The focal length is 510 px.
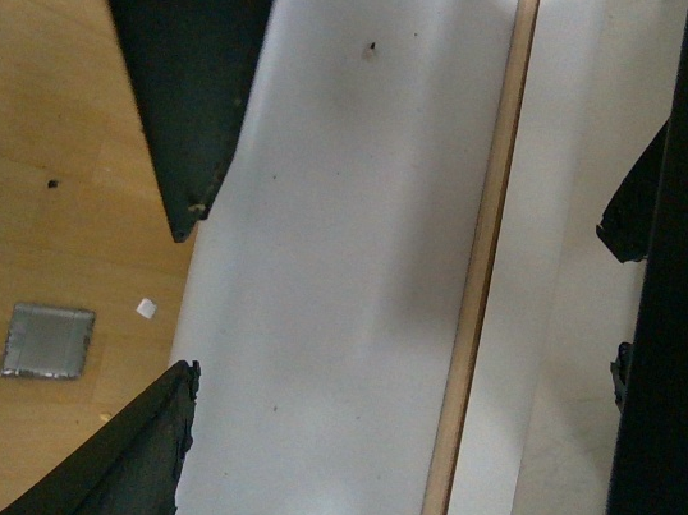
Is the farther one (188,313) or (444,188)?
(444,188)

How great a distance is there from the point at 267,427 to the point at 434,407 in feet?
0.362

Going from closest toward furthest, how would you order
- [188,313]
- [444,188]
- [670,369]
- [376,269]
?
[670,369] → [188,313] → [376,269] → [444,188]

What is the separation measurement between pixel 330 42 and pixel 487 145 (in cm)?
12.4

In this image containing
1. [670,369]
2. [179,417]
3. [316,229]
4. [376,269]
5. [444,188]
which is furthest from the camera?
[444,188]

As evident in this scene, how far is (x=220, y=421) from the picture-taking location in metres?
0.214

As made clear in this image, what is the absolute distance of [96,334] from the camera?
2.575 ft

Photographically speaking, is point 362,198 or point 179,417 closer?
point 179,417

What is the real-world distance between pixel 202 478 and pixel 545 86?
0.873ft

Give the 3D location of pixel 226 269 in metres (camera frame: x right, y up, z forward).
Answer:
(-0.049, -0.005, 0.213)

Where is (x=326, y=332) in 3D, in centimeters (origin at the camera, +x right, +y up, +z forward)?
(-0.8, -3.6, 24.5)

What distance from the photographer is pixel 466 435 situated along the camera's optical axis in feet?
0.920

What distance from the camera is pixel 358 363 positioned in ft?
0.849

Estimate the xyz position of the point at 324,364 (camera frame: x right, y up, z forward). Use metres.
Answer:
(-0.010, -0.051, 0.245)

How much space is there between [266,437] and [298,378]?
0.095 ft

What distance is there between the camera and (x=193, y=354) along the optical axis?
20.6cm

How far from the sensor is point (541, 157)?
0.912 ft

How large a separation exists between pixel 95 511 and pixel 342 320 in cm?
18.6

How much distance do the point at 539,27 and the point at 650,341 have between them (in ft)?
0.939

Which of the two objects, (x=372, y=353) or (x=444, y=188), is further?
(x=444, y=188)

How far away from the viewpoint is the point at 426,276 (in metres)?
0.287

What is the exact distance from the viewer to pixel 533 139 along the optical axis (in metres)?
0.284

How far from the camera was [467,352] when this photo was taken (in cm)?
29.7
